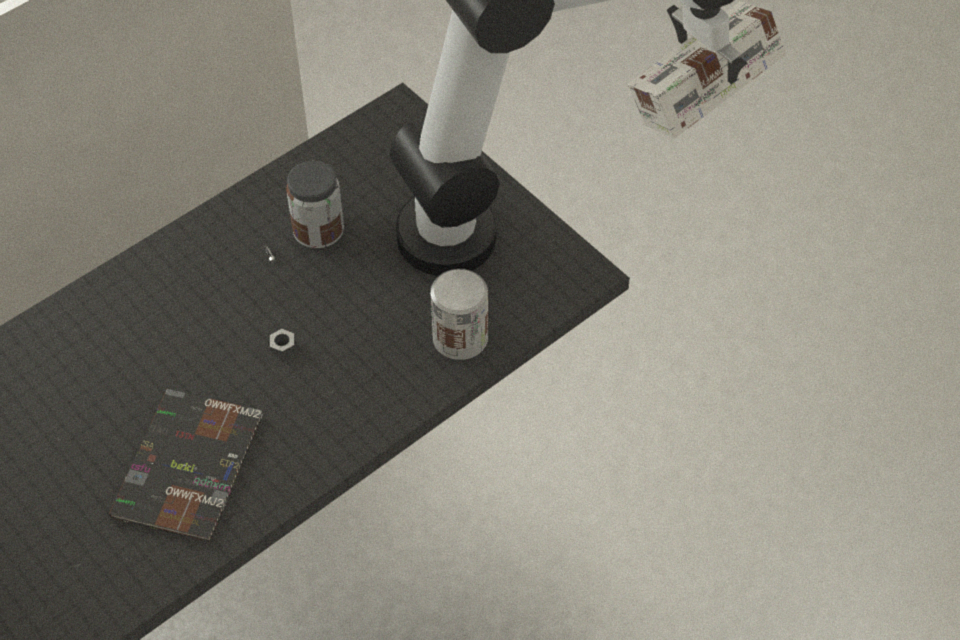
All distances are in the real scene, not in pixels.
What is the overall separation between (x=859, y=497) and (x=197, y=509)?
1.32m

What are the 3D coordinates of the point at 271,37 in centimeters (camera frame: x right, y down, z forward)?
(-34.6, -46.9, 268.6)

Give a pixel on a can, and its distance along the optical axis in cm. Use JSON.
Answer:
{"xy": [459, 314], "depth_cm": 207.5}

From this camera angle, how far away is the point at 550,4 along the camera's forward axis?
1.94 m

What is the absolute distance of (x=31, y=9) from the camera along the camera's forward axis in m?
2.30

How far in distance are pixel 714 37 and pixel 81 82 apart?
96.4 cm

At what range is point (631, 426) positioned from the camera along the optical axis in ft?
9.66

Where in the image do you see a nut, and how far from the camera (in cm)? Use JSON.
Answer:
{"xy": [282, 349], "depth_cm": 215.2}

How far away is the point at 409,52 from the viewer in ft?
11.55

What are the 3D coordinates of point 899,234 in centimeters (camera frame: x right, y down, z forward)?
(83.3, -17.0, 321.0)

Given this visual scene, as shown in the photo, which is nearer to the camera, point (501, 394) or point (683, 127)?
point (683, 127)

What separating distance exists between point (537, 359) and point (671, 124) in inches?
34.65

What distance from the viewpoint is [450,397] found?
83.70 inches

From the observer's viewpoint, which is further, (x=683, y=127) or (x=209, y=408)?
(x=683, y=127)

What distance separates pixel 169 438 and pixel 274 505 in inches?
6.67

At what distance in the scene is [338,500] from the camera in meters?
2.86

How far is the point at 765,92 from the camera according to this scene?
344.3cm

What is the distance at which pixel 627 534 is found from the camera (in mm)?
2814
